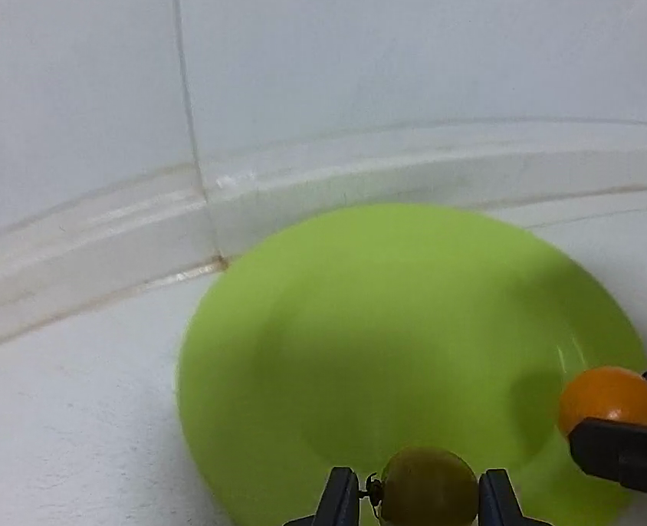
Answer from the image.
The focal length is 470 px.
Q1. If I'm looking through this camera, how far away is the round lime-green plate at (347,333)?
A1. 224 mm

Q2. What distance separates the spot at (206,212) from the round lime-green plate at (347,333)?
A2. 107 mm

Q3. From this vantage point, how far off is the spot at (415,241)?
A3. 266 mm

Q4. Estimate how far from the lens the spot at (155,251) is.
A4. 263 mm

Q5. does the camera sit more than 550 mm from the spot at (206,212)
A5. No

Q6. The spot at (100,277) is how far from the camera?
A6. 258 mm

